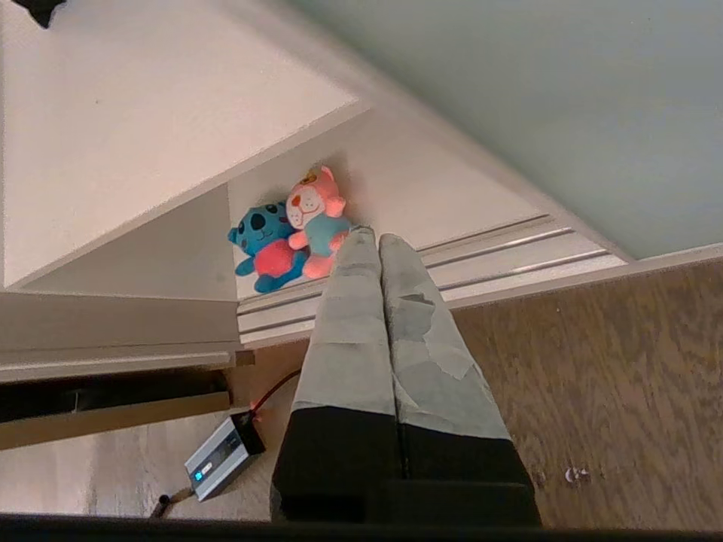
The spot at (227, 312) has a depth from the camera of 103.8 cm.
